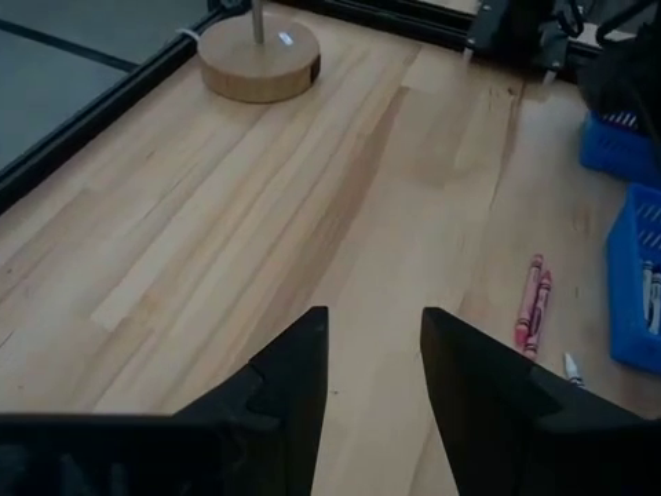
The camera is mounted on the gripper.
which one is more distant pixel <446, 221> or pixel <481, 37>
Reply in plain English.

Of pixel <446, 221> and pixel <481, 37>, the camera is farther from pixel <481, 37>.

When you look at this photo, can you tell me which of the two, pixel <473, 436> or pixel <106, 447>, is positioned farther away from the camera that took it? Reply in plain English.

In this photo, of pixel <473, 436> and pixel <106, 447>, the more distant one is pixel <473, 436>.

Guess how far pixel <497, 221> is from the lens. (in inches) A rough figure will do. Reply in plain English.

The depth of pixel <497, 221> is 16in.

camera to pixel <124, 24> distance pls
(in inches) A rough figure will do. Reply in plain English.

Pixel <124, 24> is at a depth of 87in.

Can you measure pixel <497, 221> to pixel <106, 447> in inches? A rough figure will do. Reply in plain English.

Taking depth into account, pixel <497, 221> and pixel <106, 447> are 16in apart.

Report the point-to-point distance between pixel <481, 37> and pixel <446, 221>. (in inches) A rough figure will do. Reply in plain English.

Pixel <446, 221> lies at a distance from pixel <481, 37> of about 12in.

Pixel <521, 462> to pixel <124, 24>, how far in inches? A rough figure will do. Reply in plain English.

The direct distance between pixel <521, 462> and pixel <124, 24> works out to 104in.

